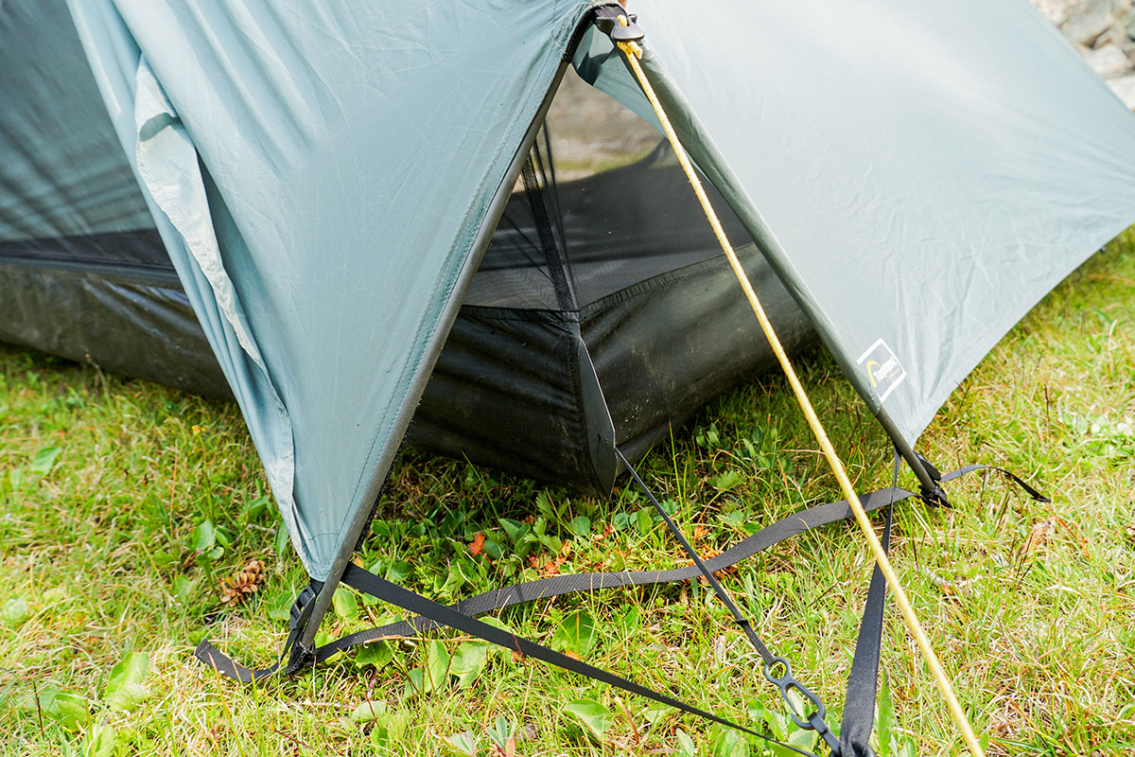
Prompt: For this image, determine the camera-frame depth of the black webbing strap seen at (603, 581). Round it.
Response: Roughly 79 centimeters

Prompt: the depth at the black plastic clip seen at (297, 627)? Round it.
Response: Roughly 75 centimeters

